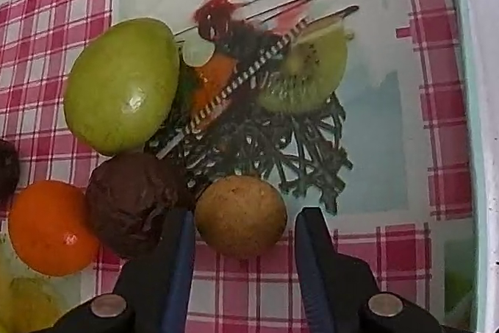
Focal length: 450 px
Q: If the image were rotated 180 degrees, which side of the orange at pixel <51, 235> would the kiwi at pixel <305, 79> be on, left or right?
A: left
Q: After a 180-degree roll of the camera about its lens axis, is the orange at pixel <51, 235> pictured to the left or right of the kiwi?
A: right
